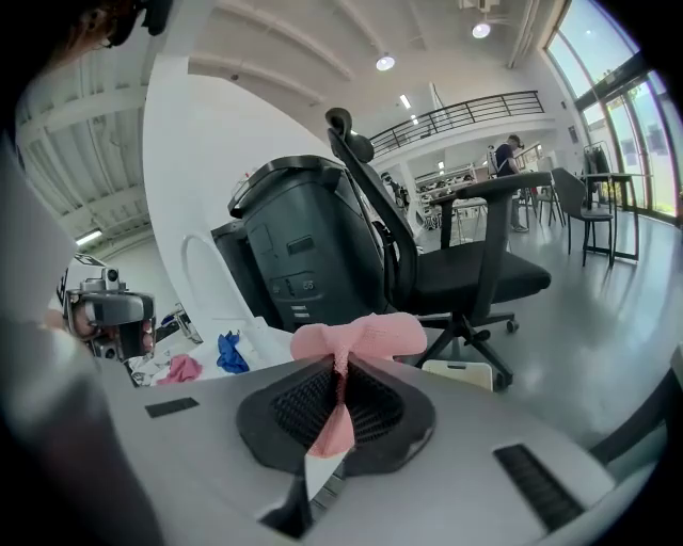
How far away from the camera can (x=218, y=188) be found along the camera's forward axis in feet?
3.84

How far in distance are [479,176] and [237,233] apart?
582.1 cm

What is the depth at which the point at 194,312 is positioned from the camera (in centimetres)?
53.1

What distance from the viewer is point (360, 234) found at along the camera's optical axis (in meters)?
0.70

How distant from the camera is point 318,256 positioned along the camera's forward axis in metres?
0.59

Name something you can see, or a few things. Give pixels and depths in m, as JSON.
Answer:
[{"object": "black office chair", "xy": [470, 272], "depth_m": 0.449}]

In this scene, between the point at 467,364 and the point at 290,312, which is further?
the point at 290,312

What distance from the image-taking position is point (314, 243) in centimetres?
57.8

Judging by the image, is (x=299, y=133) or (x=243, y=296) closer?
(x=243, y=296)

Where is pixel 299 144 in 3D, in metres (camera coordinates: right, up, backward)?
(-0.723, 2.177, -2.206)

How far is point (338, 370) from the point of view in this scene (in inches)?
3.83

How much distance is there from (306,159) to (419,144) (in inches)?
214.84

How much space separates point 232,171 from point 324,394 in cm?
207.5

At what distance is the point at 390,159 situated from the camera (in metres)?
4.57

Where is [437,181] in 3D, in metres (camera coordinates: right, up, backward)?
(3.072, 3.057, -4.409)

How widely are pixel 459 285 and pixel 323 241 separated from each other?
467mm

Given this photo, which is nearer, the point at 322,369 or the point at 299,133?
the point at 322,369

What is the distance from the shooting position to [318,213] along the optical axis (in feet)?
1.83
